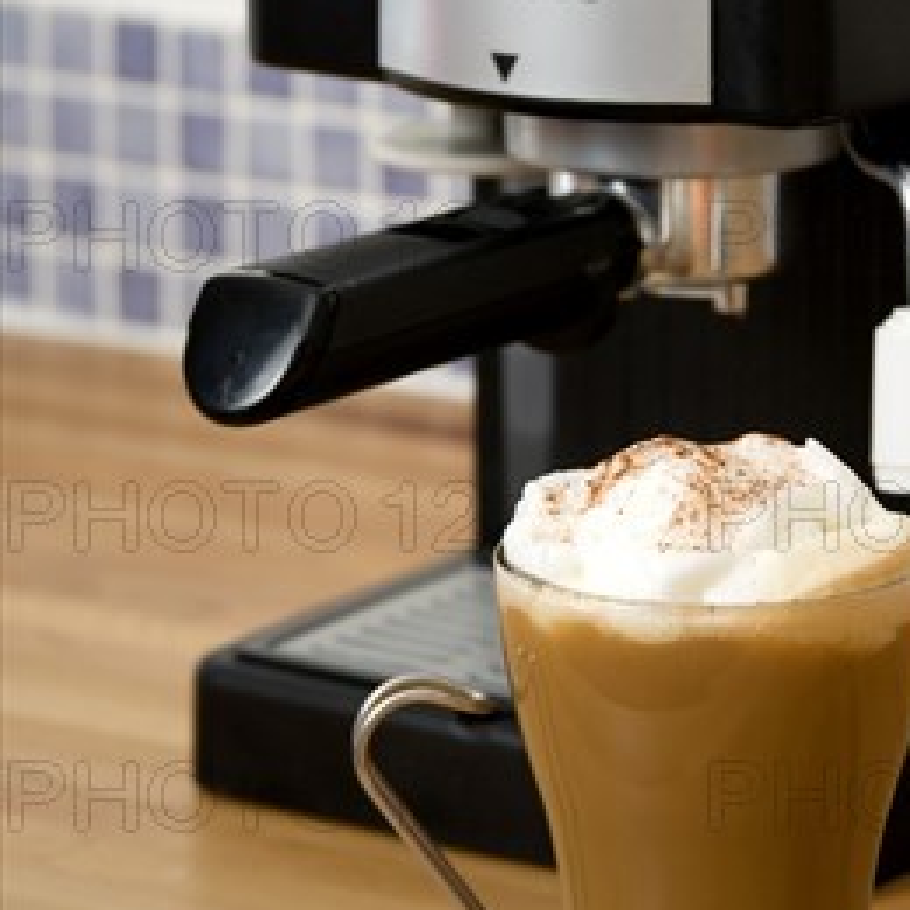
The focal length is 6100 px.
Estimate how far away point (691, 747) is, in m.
1.22
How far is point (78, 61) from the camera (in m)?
1.82
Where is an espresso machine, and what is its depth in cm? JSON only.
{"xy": [743, 103], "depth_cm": 130.7}
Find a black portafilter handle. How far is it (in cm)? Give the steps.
Location: (407, 302)
Endpoints: (187, 365), (638, 236)
Span in pixels = sqrt((638 - 187)**2 + (365 - 236)**2) = 469 px
Physical span ~ 10.0 cm
Depth = focal length * physical span / span in pixels = 6100 * 10.0 / 469 = 130.1 cm
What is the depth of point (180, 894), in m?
1.35
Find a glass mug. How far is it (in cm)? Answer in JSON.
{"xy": [698, 820], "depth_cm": 122.2}
